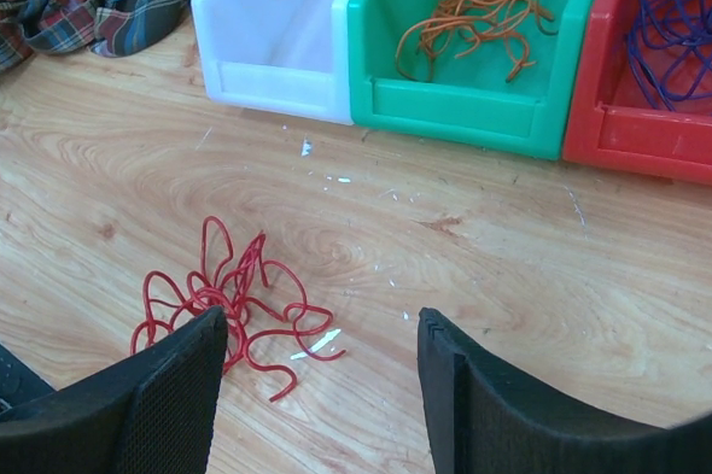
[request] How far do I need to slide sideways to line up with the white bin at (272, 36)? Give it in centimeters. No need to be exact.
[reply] 5 left
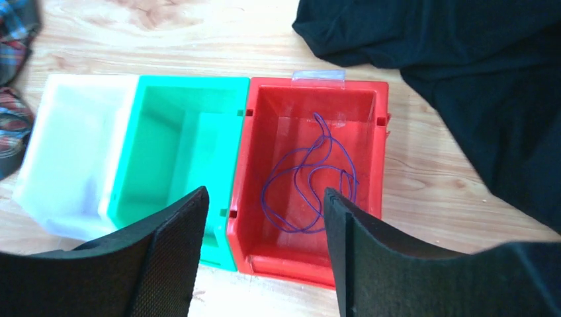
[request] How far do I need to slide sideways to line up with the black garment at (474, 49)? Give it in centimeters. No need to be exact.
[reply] 18 right
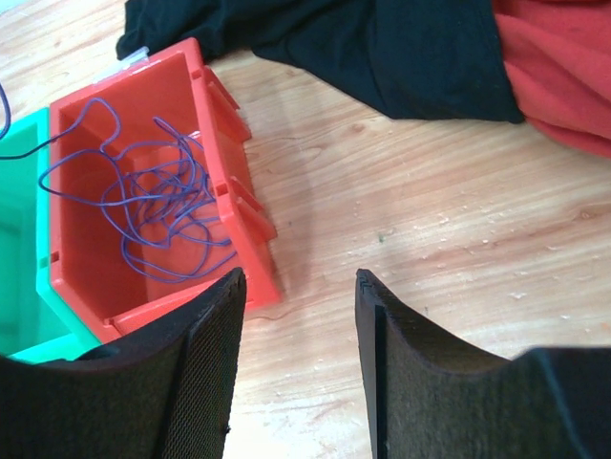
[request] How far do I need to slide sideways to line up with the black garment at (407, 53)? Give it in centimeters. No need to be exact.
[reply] 6 right
